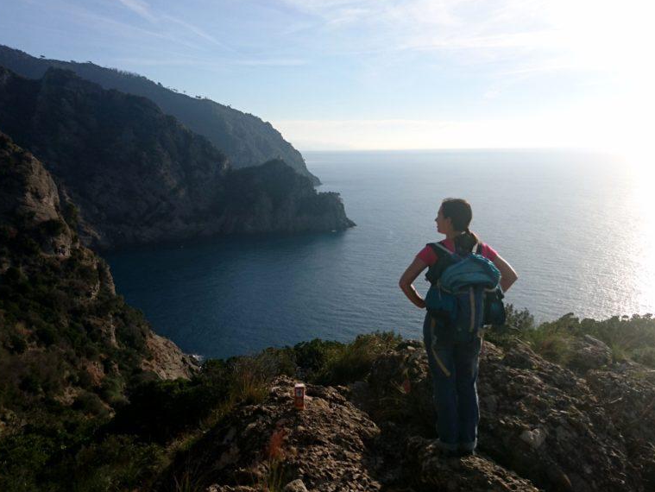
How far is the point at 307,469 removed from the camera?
13.3 feet

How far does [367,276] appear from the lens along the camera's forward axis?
250ft

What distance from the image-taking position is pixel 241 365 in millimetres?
7571

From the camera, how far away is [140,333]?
156 feet

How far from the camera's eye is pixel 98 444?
277 inches

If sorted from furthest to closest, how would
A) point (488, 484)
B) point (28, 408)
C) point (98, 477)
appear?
point (28, 408), point (98, 477), point (488, 484)

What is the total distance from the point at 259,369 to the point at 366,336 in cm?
217

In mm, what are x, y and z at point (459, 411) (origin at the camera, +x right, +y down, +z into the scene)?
(1296, 1622, 4567)

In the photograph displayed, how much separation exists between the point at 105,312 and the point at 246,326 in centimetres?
1867

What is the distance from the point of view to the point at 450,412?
4448mm

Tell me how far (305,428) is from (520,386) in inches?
108

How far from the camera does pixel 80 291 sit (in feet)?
150

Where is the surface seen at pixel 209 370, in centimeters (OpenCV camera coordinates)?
(-509, 541, 2035)

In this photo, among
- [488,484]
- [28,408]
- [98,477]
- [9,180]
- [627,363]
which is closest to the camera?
[488,484]

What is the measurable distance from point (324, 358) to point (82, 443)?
15.3 ft

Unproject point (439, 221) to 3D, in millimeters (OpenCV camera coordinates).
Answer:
(1093, -234, 4527)

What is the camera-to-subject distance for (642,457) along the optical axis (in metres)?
4.76

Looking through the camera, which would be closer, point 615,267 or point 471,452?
point 471,452

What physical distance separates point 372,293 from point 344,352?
6040cm

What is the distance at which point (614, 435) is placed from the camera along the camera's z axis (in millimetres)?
4996

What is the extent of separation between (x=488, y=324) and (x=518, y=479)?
1362 millimetres

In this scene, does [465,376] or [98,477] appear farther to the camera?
[98,477]

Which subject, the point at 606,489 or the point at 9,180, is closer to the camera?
the point at 606,489
